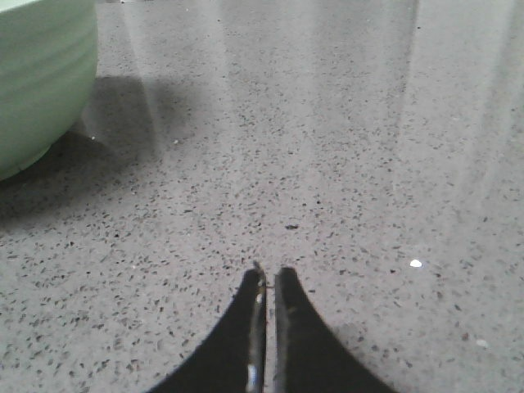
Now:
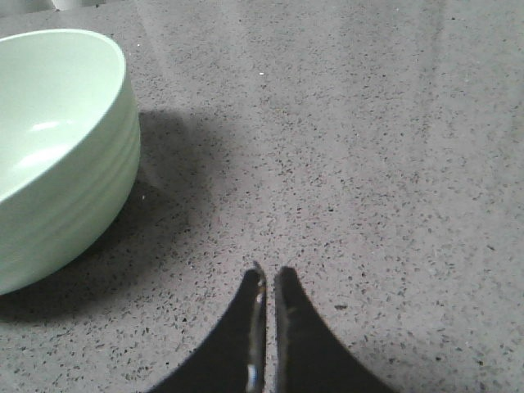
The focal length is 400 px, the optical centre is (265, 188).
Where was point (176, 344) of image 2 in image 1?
[102, 256]
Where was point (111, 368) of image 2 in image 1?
[21, 276]
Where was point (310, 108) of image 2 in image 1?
[279, 80]
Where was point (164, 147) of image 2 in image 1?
[125, 102]
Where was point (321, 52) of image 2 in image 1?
[293, 44]
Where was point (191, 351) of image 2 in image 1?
[118, 262]
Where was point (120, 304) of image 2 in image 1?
[46, 221]
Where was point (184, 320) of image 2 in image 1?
[116, 236]
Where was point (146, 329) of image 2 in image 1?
[70, 243]
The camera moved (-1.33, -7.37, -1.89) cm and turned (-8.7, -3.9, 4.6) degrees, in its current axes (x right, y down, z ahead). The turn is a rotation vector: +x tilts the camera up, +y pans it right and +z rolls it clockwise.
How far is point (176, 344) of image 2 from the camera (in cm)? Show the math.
Match in image 1: (102, 256)
Lens distortion: small
Without the rotation = (102, 256) rotated by (8.7, 3.9, -4.6) degrees = (139, 205)
Parallax in y = 205 - 344 = -139 px
Pixels from centre = 205 - 188 = 17 px
Depth = (focal length * move down - pixels from centre * move ahead) / parallax = (400 * (-7.37) - 17 * (-1.89)) / (-139) = (-2948 - (-32.13)) / (-139) = -2915.87 / (-139) = 21.0 cm
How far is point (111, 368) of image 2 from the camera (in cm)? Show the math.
Match in image 1: (21, 276)
Lens distortion: small
Without the rotation = (21, 276) rotated by (8.7, 3.9, -4.6) degrees = (67, 229)
Parallax in y = 229 - 368 = -139 px
Pixels from centre = 229 - 188 = 41 px
Depth = (focal length * move down - pixels from centre * move ahead) / parallax = (400 * (-7.37) - 41 * (-1.89)) / (-139) = (-2948 - (-77.49)) / (-139) = -2870.51 / (-139) = 20.7 cm
